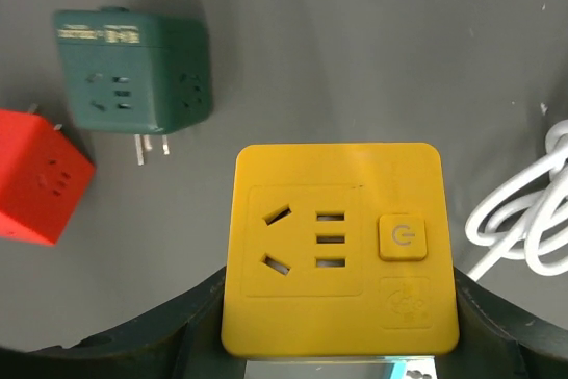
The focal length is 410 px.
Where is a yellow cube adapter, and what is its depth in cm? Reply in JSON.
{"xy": [340, 266], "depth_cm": 10.4}
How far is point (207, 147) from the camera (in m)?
0.26
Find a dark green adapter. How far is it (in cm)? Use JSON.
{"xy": [137, 68], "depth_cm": 19.2}
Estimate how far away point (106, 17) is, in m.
0.19
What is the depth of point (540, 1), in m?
0.21
